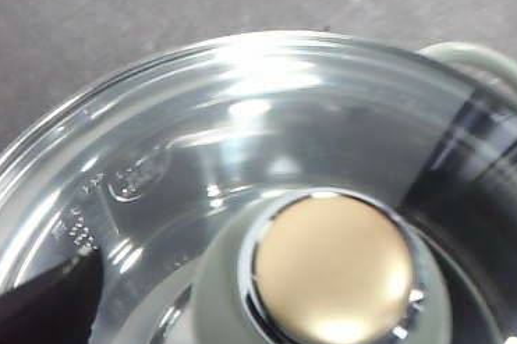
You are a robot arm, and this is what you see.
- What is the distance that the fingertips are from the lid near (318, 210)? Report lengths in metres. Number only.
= 0.034
